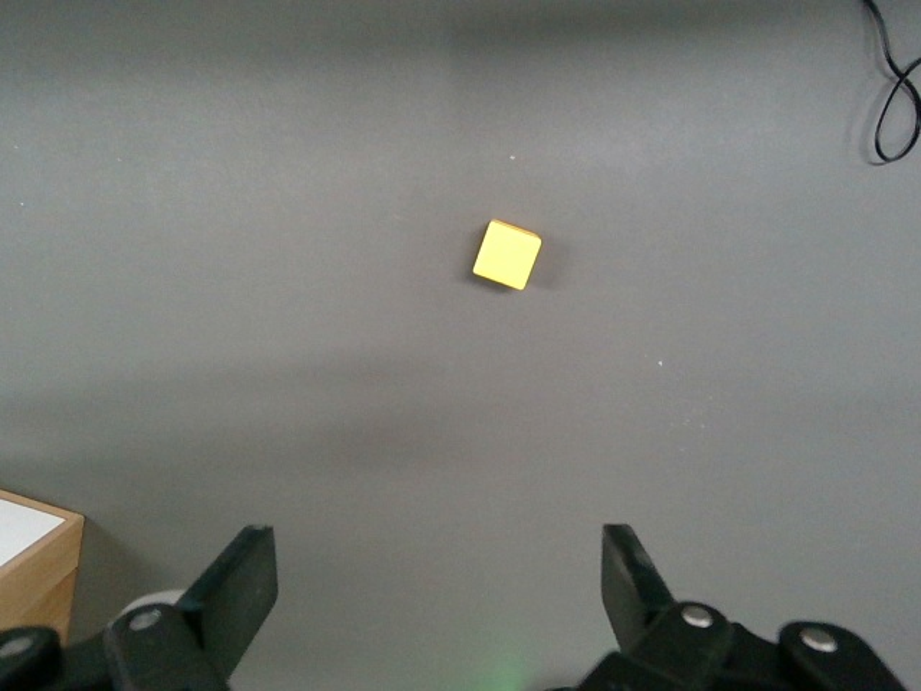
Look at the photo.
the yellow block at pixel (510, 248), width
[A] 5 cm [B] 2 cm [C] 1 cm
A
